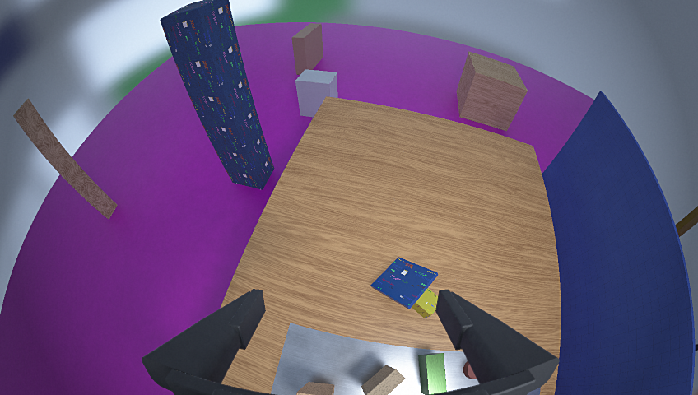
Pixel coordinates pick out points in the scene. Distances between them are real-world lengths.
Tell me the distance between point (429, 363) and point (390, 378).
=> about 9.9 centimetres
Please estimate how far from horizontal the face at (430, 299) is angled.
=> about 0 degrees
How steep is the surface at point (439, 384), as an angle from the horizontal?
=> about 0 degrees
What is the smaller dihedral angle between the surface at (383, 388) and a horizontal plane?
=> about 1 degree
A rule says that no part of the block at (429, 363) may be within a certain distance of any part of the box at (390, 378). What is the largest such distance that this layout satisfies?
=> about 5.2 centimetres
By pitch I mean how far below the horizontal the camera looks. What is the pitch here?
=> about 56 degrees
